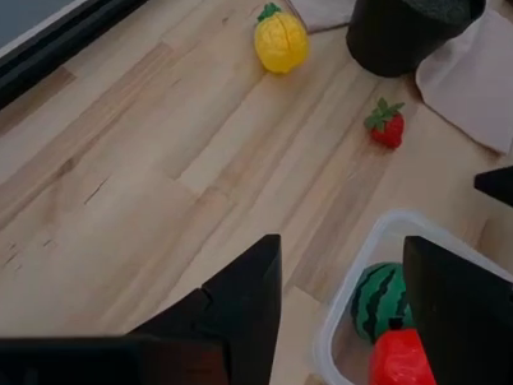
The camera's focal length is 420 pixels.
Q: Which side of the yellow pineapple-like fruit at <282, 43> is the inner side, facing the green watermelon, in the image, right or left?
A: right
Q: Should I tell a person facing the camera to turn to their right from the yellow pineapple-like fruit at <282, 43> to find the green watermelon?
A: no
